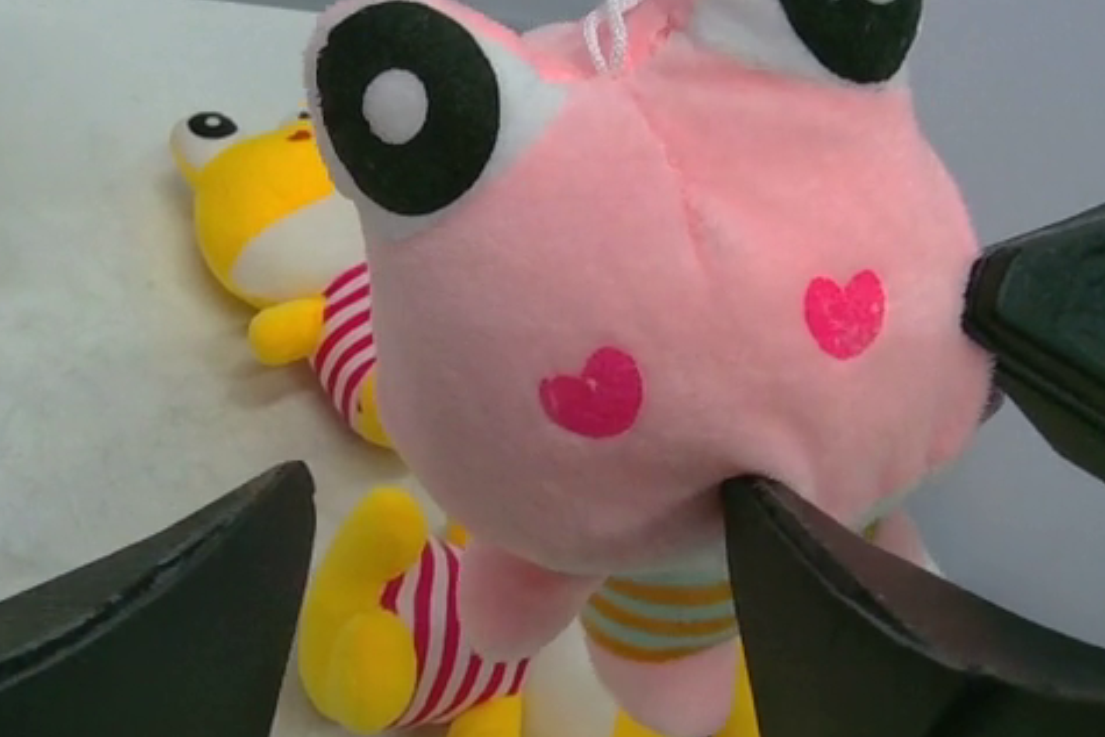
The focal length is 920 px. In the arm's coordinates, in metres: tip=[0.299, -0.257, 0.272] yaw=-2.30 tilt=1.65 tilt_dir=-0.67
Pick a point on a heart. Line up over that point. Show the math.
Heart: pixel (592, 403)
Where the gripper would land: (522, 482)
Gap right in the picture ≈ -0.005 m, after correcting for the viewing angle (in raw pixels, the point is right of the landing spot)
Gap up in the picture ≈ -0.005 m, after correcting for the viewing angle (in raw pixels, the point is above the landing spot)
Picture right, in the arm's axes = (cos(yaw), sin(yaw)) = (cos(-2.30), sin(-2.30)) = (-0.666, -0.746)
Picture up, in the arm's axes = (-sin(yaw), cos(yaw)) = (0.746, -0.666)
Move = gap right × picture right + gap up × picture up = -0.005 × (-0.666, -0.746) + (-0.005) × (0.746, -0.666) = (0.000, 0.007) m
Goal = tip + move = (0.299, -0.257) + (0.000, 0.007) = (0.299, -0.250) m
Length of the move = √(0.000² + 0.007²) = 0.007 m
Lined up to begin with (within 0.02 m)? 0.007 < 0.02, so yes
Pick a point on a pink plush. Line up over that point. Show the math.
Pink plush: pixel (668, 273)
Where the gripper would land: (522, 482)
Gap right in the picture ≈ -0.005 m, after correcting for the viewing angle (in raw pixels, the point is right of the landing spot)
Gap up in the picture ≈ 0.005 m
Picture right, in the arm's axes = (cos(yaw), sin(yaw)) = (cos(-2.30), sin(-2.30)) = (-0.666, -0.746)
Picture up, in the arm's axes = (-sin(yaw), cos(yaw)) = (0.746, -0.666)
Move = gap right × picture right + gap up × picture up = -0.005 × (-0.666, -0.746) + 0.005 × (0.746, -0.666) = (0.007, 0.000) m
Goal = tip + move = (0.299, -0.257) + (0.007, 0.000) = (0.306, -0.257) m
Length of the move = √(0.007² + 0.000²) = 0.007 m
Lined up to begin with (within 0.02 m)? 0.007 < 0.02, so yes
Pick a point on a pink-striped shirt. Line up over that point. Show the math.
Pink-striped shirt: pixel (457, 680)
Where the gripper would land: (522, 482)
Gap right in the picture ≈ 0.090 m, after correcting for the viewing angle (in raw pixels, the point is left of the landing spot)
Gap up in the picture ≈ 0.068 m, after correcting for the viewing angle (in raw pixels, the point is below the landing spot)
Picture right, in the arm's axes = (cos(yaw), sin(yaw)) = (cos(-2.30), sin(-2.30)) = (-0.666, -0.746)
Picture up, in the arm's axes = (-sin(yaw), cos(yaw)) = (0.746, -0.666)
Move = gap right × picture right + gap up × picture up = 0.090 × (-0.666, -0.746) + 0.068 × (0.746, -0.666) = (-0.009, -0.112) m
Goal = tip + move = (0.299, -0.257) + (-0.009, -0.112) = (0.290, -0.369) m
Length of the move = √((-0.009)² + (-0.112)²) = 0.112 m
Lined up to begin with (within 0.02 m)? 0.112 ≥ 0.02, so no
